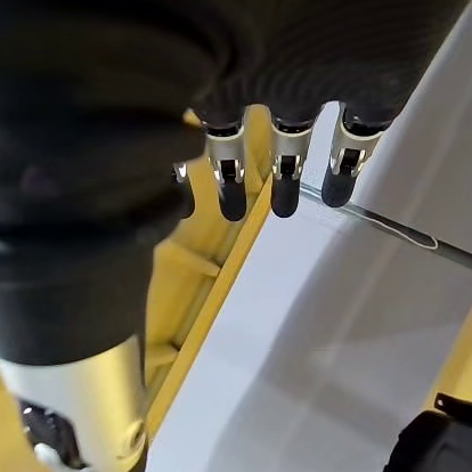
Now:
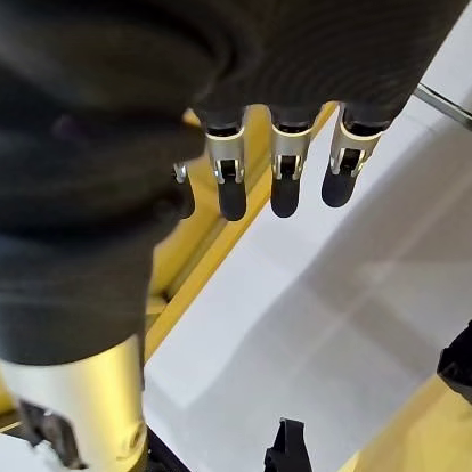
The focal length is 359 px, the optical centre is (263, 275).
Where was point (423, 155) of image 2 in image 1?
[339, 249]
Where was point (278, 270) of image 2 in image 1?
[237, 371]
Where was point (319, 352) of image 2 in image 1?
[291, 444]
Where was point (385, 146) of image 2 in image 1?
[307, 246]
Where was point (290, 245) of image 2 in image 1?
[243, 345]
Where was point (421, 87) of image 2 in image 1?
hidden
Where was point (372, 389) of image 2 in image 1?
[347, 470]
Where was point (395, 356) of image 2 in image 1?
[359, 433]
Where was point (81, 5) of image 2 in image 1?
on the gripper
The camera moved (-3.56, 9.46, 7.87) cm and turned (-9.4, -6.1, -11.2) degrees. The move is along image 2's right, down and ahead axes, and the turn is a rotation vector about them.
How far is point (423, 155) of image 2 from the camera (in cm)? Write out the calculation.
Match in image 1: (339, 249)
Lens distortion: small
With the camera's turn undone = (339, 249) rotated by (9.4, 6.1, 11.2) degrees = (392, 207)
Parallax in y = 207 - 155 = 52 px
Pixels from centre = 207 - 275 = -68 px
Depth = (focal length * move down - pixels from centre * move ahead) / parallax = (359 * 9.46 - (-68) * 7.87) / 52 = (3396.14 - (-535.16)) / 52 = 3931.3 / 52 = 75.6 cm
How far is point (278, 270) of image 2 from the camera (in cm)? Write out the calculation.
Match in image 1: (237, 371)
Lens distortion: small
With the camera's turn undone = (237, 371) rotated by (9.4, 6.1, 11.2) degrees = (263, 307)
Parallax in y = 307 - 270 = 37 px
Pixels from centre = 307 - 275 = 32 px
Depth = (focal length * move down - pixels from centre * move ahead) / parallax = (359 * 9.46 - 32 * 7.87) / 37 = (3396.14 - 251.84) / 37 = 3144.3 / 37 = 85.0 cm
